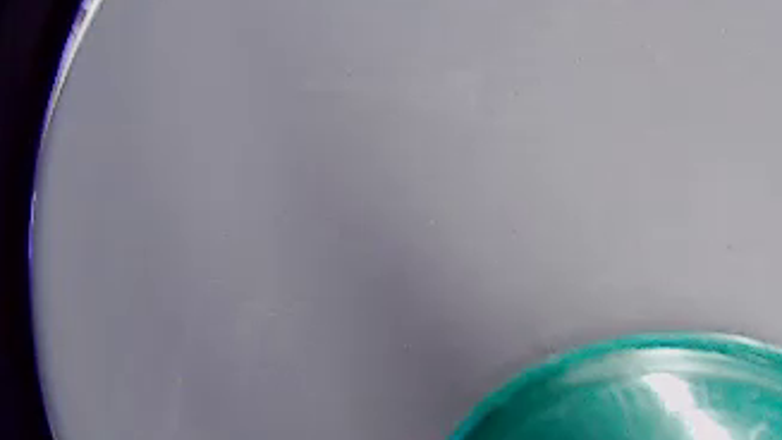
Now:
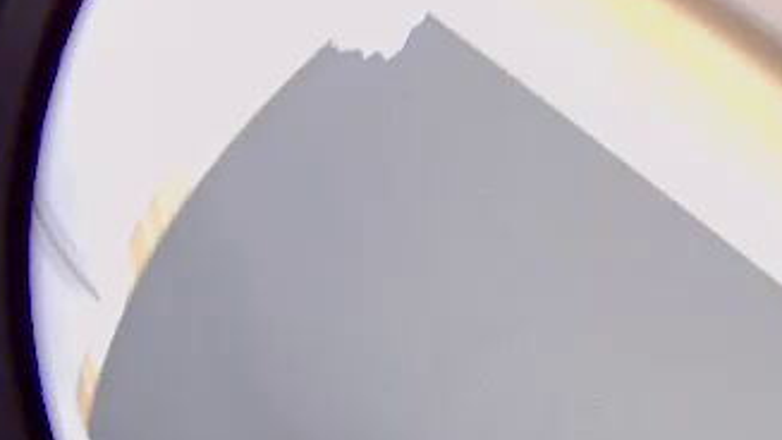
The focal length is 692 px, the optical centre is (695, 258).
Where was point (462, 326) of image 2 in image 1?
out of view
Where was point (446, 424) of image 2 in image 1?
out of view
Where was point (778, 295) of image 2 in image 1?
out of view
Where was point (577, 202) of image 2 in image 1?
out of view
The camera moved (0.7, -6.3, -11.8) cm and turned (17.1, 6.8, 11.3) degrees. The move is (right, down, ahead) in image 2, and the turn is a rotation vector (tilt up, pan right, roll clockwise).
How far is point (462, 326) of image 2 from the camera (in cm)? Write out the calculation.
Match in image 1: out of view, so can't triangulate
Estimated depth ≈ 23.3 cm
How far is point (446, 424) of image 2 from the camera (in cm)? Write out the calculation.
Match in image 1: out of view, so can't triangulate
Estimated depth ≈ 21.8 cm
